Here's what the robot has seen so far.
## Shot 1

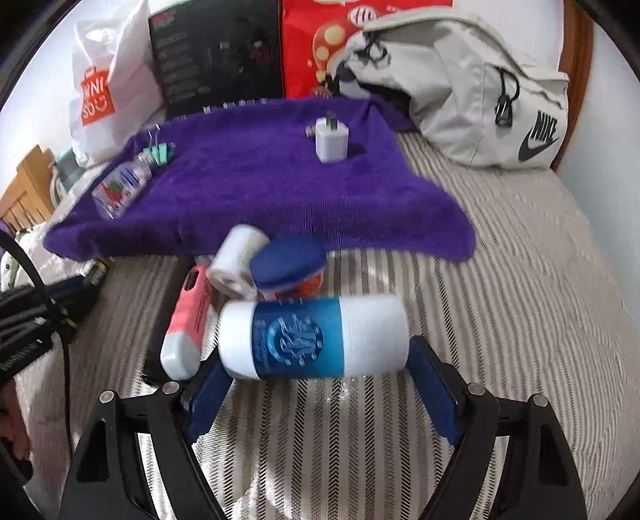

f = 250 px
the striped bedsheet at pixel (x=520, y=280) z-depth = 0.139 metres
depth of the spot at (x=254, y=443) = 0.090 metres
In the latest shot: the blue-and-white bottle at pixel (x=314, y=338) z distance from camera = 0.087 metres
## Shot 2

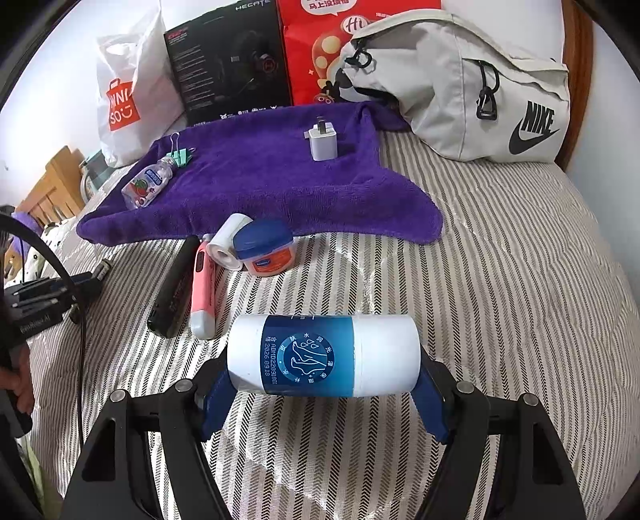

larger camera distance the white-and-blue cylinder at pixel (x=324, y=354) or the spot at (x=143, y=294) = the spot at (x=143, y=294)
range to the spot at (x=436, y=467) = 0.085 metres
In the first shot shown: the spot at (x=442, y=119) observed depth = 0.202 metres
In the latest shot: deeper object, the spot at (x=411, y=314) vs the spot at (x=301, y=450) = the spot at (x=411, y=314)
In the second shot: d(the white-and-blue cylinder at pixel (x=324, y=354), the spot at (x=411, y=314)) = 0.072 metres
